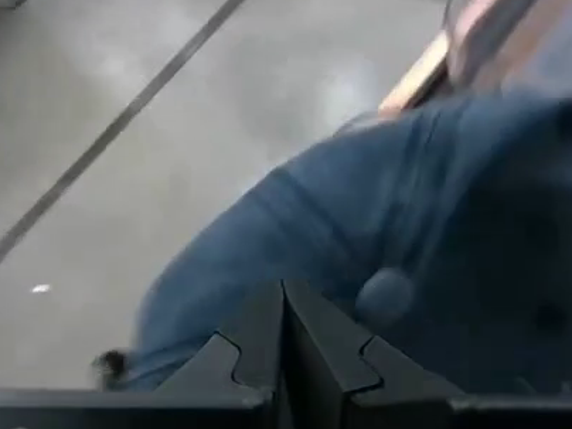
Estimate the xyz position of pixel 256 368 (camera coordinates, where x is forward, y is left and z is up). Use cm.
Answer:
(6.3, 0.4, -2.1)

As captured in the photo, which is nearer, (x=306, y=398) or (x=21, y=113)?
(x=306, y=398)

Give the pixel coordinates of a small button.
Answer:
(384, 298)

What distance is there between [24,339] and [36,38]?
5.222 feet

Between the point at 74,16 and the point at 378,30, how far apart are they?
1.55m

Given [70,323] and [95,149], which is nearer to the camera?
[70,323]

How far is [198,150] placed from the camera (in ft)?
5.22

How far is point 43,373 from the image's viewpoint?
4.379 ft

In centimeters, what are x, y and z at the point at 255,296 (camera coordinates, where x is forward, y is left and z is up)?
(9.2, 0.6, -1.7)

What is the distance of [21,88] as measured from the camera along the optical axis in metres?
2.06

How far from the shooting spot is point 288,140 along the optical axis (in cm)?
150.8

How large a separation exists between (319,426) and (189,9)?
2.19 m

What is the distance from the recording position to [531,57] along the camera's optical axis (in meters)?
0.33

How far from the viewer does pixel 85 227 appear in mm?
1562

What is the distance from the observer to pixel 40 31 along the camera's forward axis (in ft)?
7.36

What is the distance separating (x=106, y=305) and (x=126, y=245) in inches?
8.06

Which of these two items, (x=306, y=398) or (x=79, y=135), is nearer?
(x=306, y=398)

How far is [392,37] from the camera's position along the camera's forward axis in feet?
5.26
